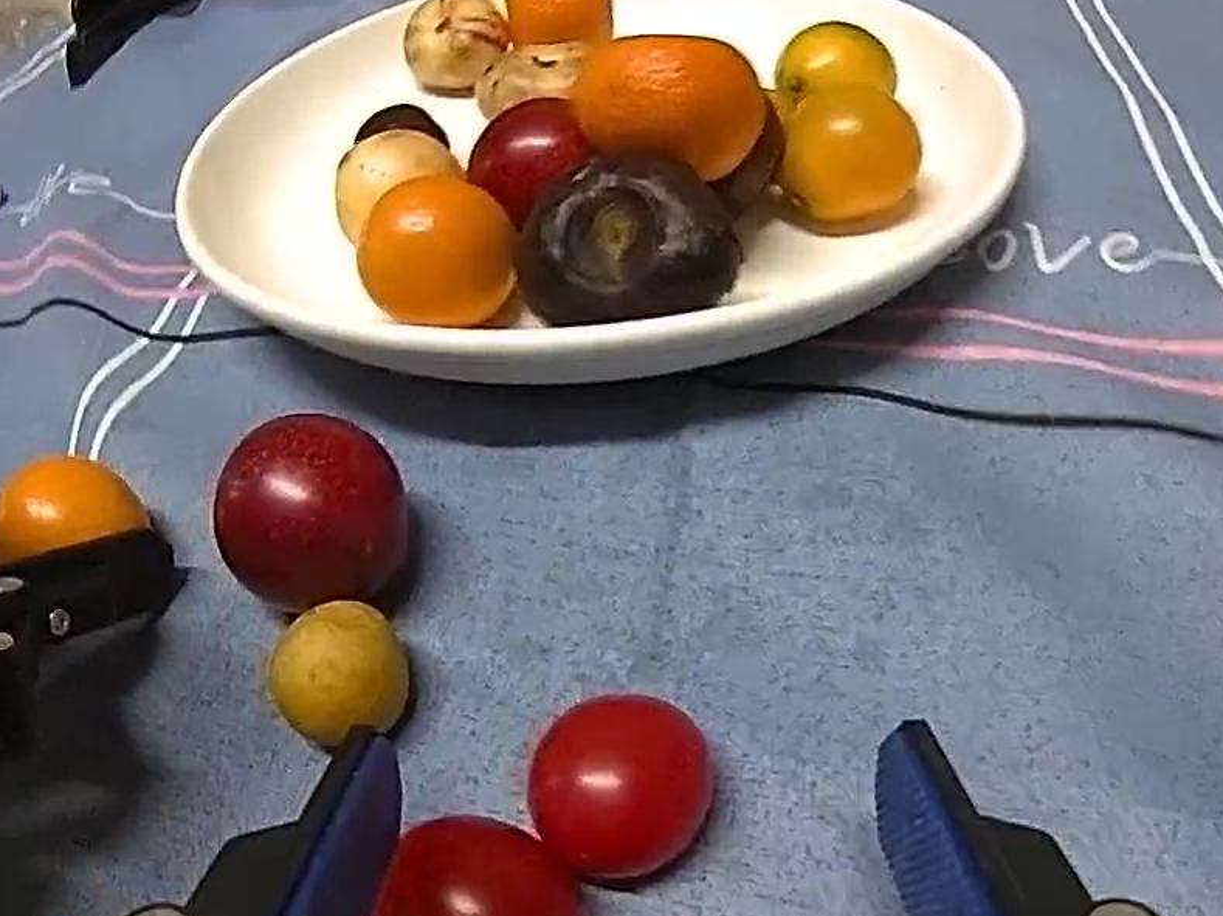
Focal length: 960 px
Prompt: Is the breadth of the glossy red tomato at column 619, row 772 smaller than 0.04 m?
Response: Yes

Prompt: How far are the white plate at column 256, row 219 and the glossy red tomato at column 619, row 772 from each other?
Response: A string stretched from the white plate at column 256, row 219 to the glossy red tomato at column 619, row 772 would measure 0.217 m.

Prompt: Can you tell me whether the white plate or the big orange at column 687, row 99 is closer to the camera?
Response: Between the white plate and the big orange at column 687, row 99, the lens is nearest to the big orange.

